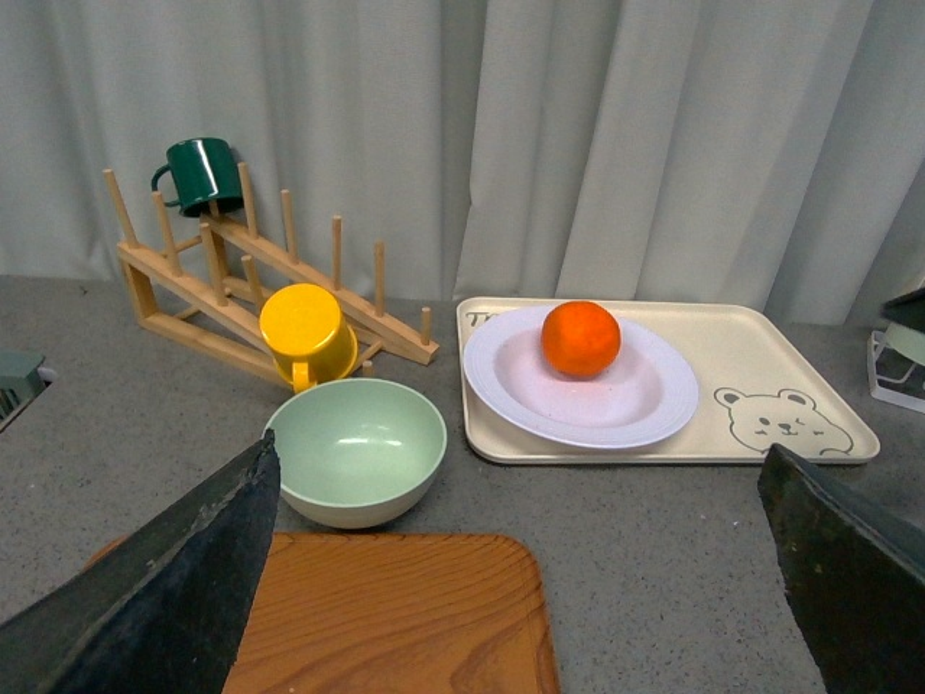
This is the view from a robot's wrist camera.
| the orange_width (mm) | 78 |
| the plate-the wooden board located at (357,613) closer to camera | wooden board |
| the orange distance to camera (mm) | 560 |
